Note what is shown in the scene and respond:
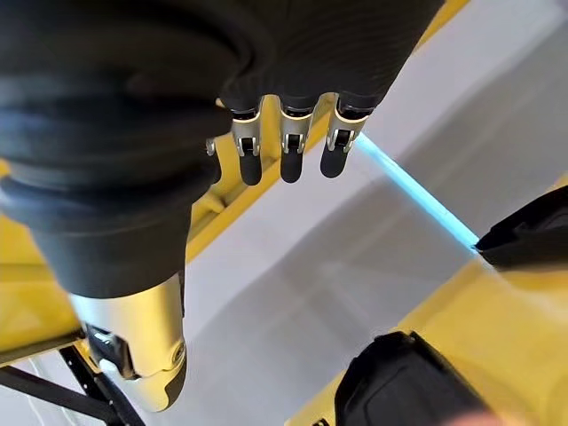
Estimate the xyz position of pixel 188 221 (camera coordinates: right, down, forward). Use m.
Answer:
(-0.020, -0.001, 0.070)

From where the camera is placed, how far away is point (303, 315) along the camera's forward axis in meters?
0.682

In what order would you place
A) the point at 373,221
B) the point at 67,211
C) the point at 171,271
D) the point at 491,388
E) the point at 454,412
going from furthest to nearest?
the point at 373,221 → the point at 491,388 → the point at 454,412 → the point at 171,271 → the point at 67,211

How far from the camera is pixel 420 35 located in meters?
0.069

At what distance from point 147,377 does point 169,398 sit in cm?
1.3

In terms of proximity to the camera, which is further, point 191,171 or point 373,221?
point 373,221

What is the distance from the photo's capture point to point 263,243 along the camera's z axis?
0.736 meters

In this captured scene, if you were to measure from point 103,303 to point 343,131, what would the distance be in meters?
0.130

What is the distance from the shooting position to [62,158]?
4.8 cm

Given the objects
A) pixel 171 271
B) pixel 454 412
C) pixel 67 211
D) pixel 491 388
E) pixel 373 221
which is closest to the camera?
pixel 67 211

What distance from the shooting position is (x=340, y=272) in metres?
0.686

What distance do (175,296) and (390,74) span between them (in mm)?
86

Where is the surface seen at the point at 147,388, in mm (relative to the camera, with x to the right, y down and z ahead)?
(-37, 49, 85)

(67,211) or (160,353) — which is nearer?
(67,211)

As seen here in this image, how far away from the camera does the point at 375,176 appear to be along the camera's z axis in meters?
0.723

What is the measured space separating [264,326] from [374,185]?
1.478ft

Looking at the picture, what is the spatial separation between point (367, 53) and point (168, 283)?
7.6 cm

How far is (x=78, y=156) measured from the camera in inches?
1.90

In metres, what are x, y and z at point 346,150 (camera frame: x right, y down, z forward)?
(0.045, -0.045, 0.167)

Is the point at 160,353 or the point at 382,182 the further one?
the point at 382,182

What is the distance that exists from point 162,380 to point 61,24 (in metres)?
0.088

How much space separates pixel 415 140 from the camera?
2.345ft

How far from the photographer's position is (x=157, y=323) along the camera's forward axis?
76 mm
